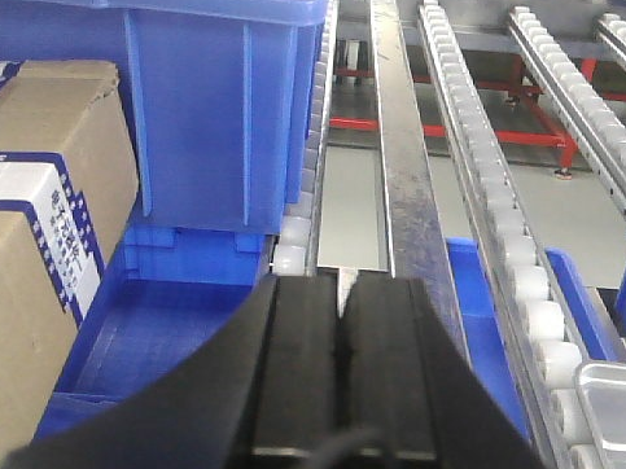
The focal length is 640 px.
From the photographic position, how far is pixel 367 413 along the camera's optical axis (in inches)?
3.23

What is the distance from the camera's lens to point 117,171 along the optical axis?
1.238ft

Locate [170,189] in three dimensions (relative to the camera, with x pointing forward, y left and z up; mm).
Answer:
(420, 93, 29)

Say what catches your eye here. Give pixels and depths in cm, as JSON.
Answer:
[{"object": "cardboard box", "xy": [7, 226], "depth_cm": 26.2}, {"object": "blue bin", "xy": [189, 95], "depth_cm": 36.9}]

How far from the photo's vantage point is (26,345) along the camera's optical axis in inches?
11.02

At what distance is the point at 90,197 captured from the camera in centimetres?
33.8

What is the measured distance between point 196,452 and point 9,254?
0.733 feet

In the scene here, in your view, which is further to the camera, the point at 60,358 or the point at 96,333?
the point at 96,333

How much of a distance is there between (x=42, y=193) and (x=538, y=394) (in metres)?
0.282

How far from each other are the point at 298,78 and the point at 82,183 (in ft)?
0.440

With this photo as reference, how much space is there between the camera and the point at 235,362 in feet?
0.293

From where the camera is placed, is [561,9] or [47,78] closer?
[47,78]

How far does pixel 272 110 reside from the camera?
373 millimetres

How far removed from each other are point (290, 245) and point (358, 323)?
0.341 meters

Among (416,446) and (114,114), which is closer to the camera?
(416,446)

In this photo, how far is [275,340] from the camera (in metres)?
0.099

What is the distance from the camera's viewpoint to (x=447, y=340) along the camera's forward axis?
9.9 centimetres

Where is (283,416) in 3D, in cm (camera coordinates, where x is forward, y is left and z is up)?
(8.3, 0.4, -2.3)
